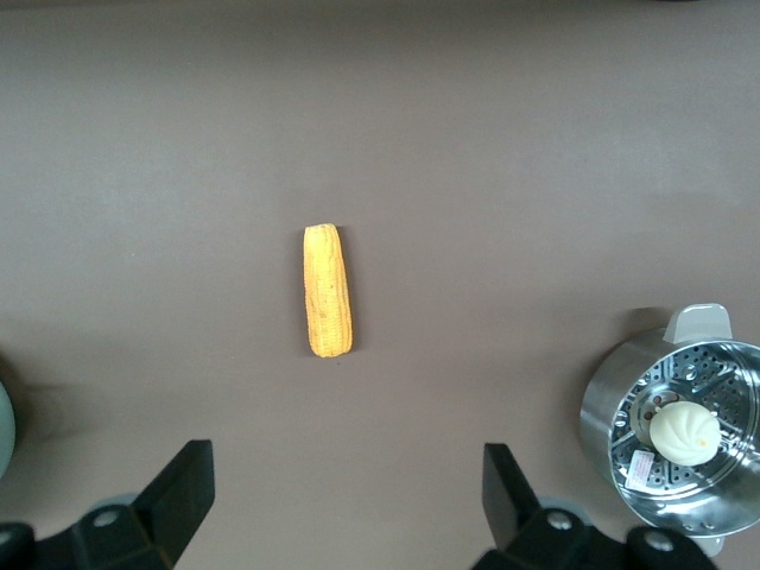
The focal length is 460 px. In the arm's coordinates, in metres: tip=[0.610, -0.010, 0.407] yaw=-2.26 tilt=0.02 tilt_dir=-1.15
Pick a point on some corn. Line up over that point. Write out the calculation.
Corn: pixel (328, 309)
Going straight down, the gripper lands at: (367, 303)
Error right in the image ≈ -0.044 m
Error up in the image ≈ 0.000 m
Image right, in the arm's axes = (cos(yaw), sin(yaw)) = (cos(-2.26), sin(-2.26)) = (-0.636, -0.772)
Image up, in the arm's axes = (-sin(yaw), cos(yaw)) = (0.772, -0.636)
Move = error right × image right + error up × image up = -0.044 × (-0.636, -0.772) + 0.000 × (0.772, -0.636) = (0.028, 0.034) m
Target = tip + move = (0.610, -0.010) + (0.028, 0.034) = (0.638, 0.024) m
Length of the move = √(0.028² + 0.034²) = 0.044 m
Lined up to begin with (within 0.02 m)? 0.044 ≥ 0.02, so no
